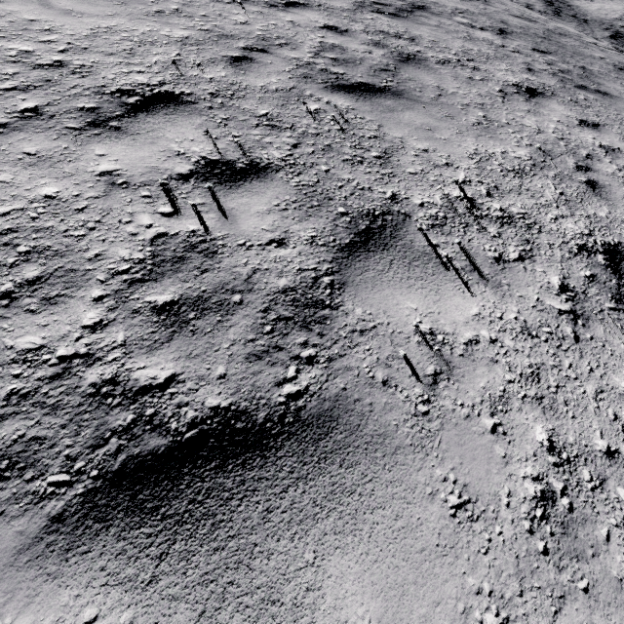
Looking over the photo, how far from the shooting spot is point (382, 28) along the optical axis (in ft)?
17.3

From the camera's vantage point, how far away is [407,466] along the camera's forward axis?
4.51ft

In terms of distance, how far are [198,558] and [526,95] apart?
6866mm

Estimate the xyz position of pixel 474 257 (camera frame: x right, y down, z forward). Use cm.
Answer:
(120, -40, 231)

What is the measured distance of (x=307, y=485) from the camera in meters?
1.26

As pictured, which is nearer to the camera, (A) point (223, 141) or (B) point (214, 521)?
(B) point (214, 521)

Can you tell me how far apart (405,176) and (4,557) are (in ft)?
10.6

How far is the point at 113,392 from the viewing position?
4.32ft

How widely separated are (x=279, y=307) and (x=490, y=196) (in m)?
2.41

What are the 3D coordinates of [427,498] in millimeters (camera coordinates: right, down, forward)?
(487, 787, 1315)

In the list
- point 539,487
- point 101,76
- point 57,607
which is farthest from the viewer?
point 101,76

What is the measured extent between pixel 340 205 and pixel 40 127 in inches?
85.5

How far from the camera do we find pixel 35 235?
1662mm

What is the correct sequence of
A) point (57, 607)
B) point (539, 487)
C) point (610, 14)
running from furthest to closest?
point (610, 14) > point (539, 487) > point (57, 607)

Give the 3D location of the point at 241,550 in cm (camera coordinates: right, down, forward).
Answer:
(-25, 84, 110)

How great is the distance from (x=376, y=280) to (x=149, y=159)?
1.79 m

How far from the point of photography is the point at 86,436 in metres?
1.21

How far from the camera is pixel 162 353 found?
145cm

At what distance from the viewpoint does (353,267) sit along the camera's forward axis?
201cm

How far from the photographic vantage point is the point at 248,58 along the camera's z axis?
3428 mm

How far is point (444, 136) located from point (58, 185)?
140 inches

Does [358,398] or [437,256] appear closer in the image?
[358,398]

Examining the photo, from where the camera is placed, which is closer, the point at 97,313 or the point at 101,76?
the point at 97,313
